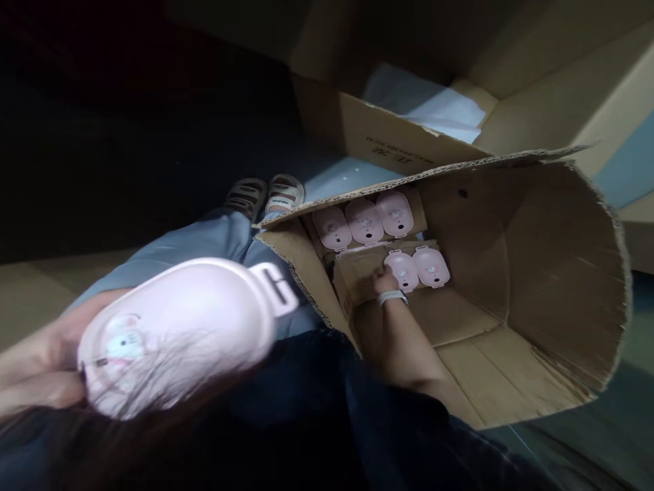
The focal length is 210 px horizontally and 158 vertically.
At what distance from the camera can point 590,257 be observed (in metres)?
0.268

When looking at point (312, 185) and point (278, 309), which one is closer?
point (278, 309)

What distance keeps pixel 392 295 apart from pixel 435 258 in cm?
30.1

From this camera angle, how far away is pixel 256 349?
4.44 inches

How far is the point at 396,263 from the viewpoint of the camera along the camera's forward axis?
26.98 inches

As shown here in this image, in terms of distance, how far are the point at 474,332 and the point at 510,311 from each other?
0.105 m

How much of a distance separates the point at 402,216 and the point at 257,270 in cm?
55.9

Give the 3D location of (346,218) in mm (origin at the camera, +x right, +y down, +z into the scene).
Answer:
(58, -103, 613)

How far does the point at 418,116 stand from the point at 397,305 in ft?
2.192

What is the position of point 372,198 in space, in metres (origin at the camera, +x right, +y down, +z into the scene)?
(0.132, -0.178, 0.601)

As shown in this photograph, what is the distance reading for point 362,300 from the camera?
701mm

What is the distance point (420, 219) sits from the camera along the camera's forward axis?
25.77 inches

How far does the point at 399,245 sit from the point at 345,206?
0.244 m

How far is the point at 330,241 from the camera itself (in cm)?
62.8

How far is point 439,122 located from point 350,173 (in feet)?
1.016

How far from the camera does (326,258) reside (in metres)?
0.718

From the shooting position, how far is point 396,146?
0.445 meters

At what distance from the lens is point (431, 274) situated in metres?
0.669

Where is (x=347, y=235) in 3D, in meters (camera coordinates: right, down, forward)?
(0.062, -0.038, 0.631)
